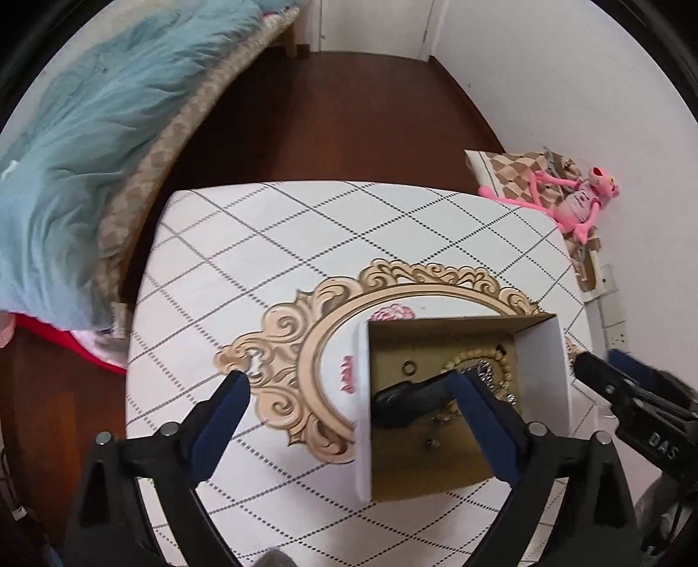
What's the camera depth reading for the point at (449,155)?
1.026 m
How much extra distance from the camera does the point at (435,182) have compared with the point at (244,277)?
0.699 m
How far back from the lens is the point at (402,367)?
0.232 m
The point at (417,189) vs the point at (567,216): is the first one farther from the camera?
No
